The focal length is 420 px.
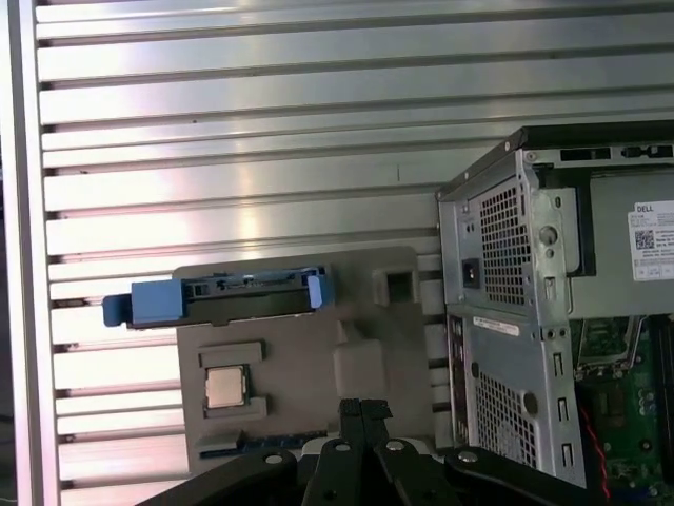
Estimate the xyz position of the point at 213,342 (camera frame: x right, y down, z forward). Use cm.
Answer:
(-10.6, 7.3, 36.4)

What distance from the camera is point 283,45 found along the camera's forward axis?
38.7 cm

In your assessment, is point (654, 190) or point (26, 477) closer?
point (654, 190)

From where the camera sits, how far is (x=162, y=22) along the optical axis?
38.5 centimetres

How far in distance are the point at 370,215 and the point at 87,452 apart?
0.330 metres

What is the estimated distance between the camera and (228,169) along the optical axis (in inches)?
15.01

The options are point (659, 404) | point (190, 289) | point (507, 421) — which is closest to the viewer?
point (190, 289)

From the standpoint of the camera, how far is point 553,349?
0.207 metres

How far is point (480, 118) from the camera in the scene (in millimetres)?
388

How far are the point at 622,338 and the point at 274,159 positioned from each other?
342 mm

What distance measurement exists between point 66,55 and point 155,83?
8.6 centimetres

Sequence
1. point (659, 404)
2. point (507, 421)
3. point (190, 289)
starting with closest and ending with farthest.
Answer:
1. point (190, 289)
2. point (507, 421)
3. point (659, 404)

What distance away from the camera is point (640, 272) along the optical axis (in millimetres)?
223

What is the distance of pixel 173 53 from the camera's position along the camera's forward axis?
0.385 m

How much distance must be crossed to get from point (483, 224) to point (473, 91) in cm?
15.4

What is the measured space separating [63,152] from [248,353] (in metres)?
0.250

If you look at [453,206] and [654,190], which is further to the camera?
[453,206]

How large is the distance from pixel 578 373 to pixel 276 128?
1.134 feet

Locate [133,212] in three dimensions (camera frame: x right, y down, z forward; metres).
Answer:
(-0.183, -0.041, 0.379)

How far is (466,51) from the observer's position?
390mm

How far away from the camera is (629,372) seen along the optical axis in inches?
14.23

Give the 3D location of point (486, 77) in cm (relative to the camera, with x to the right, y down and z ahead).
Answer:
(14.2, -16.9, 39.0)
